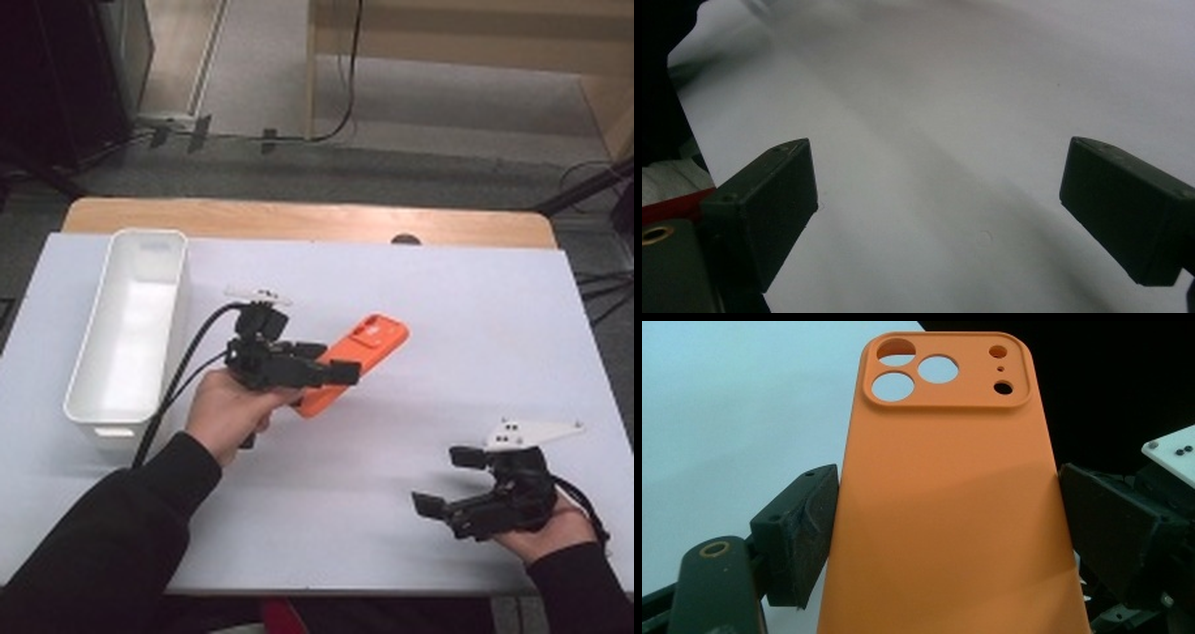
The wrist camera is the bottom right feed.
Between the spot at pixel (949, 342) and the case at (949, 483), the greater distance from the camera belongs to the spot at pixel (949, 342).
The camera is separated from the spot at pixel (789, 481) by 7.0 inches.
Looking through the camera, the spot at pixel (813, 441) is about 8.0 inches away.
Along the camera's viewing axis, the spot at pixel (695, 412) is 6.5 inches out.
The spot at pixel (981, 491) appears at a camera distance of 3.5 inches.
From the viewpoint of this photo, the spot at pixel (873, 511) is 3.4 inches away.
